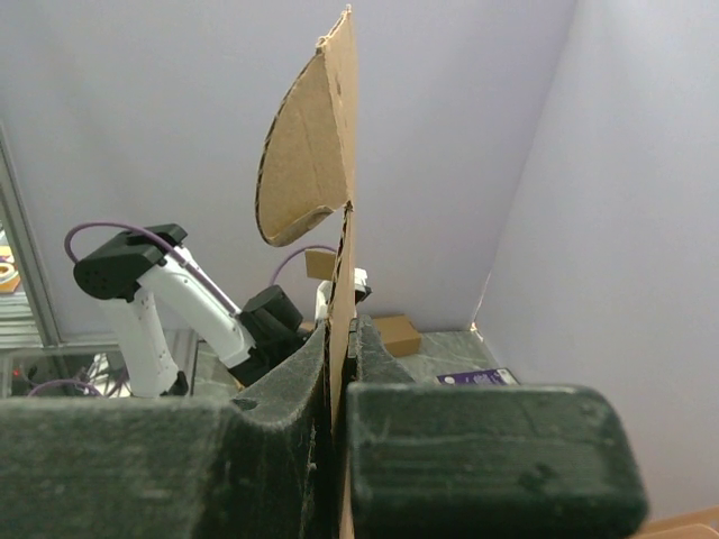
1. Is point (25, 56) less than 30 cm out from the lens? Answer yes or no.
no
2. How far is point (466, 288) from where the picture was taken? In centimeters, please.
117.8 cm
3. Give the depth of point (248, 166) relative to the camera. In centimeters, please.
86.4 cm
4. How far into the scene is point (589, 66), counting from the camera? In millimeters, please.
811 mm
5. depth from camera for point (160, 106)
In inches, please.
30.2 in
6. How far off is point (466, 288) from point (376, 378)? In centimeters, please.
112.0 cm
